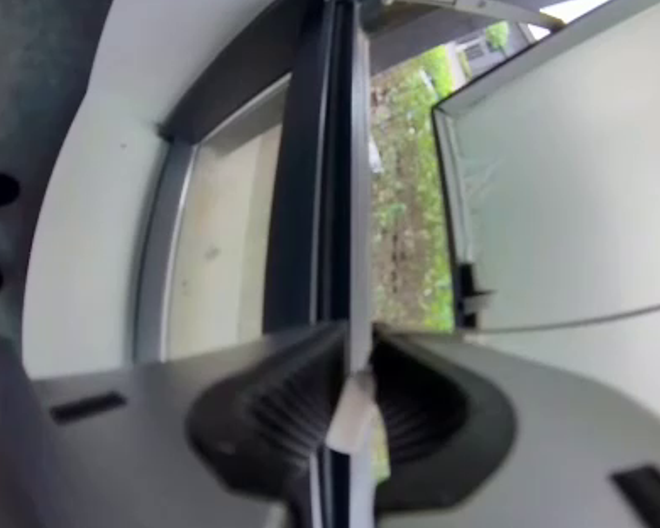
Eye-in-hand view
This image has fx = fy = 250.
Input: distance camera the thin pale strip at (356, 266)
(in cm)
Output: approx. 20.3 centimeters
Input: distance camera point (285, 163)
(in cm)
Output: approx. 25.4 centimeters
Input: Report the depth value at point (276, 315). (in cm)
Output: approx. 23.0 centimeters
Input: Point (203, 300) and point (176, 53): which one is nearer to the camera?
Output: point (176, 53)
Input: How much distance separates the camera from point (220, 173) (cm)?
Output: approx. 78.7 centimeters
Input: How far away does point (330, 114) sit from the point where this was shot (cm)?
Output: approx. 21.7 centimeters
